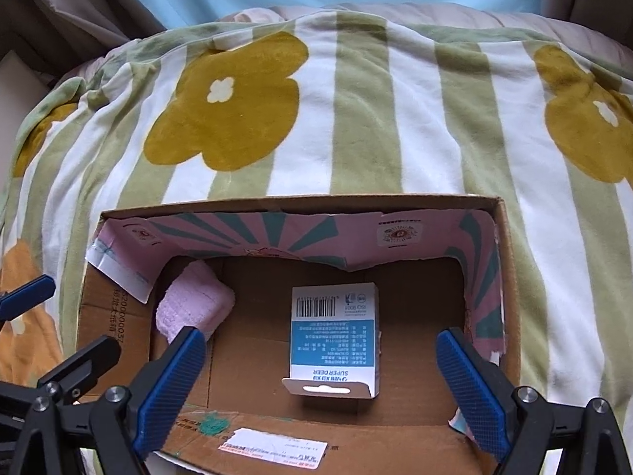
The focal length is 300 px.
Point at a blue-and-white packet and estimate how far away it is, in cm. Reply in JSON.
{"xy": [335, 341], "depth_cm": 21.3}
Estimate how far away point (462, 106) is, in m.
0.306
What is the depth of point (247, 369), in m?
0.245
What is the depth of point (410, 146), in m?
0.290
